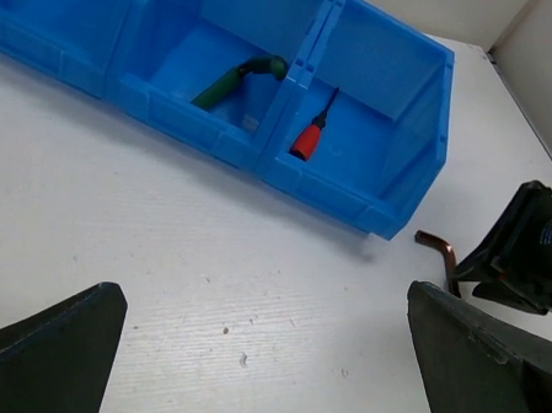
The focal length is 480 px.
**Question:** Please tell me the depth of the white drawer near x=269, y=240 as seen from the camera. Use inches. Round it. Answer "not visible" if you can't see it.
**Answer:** not visible

